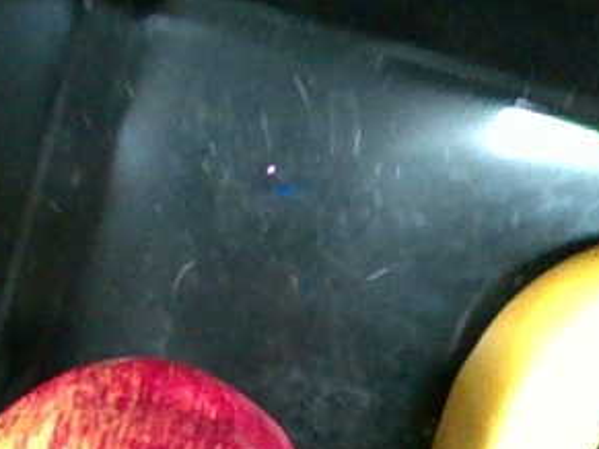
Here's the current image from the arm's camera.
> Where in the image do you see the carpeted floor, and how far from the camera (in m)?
No carpeted floor in view, so I can't say.
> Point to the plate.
I don't see the plate anywhere in the frame.
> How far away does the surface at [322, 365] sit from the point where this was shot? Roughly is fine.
0.26 meters
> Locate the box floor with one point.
[210, 198]
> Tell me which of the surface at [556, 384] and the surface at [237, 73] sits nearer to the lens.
The surface at [556, 384]
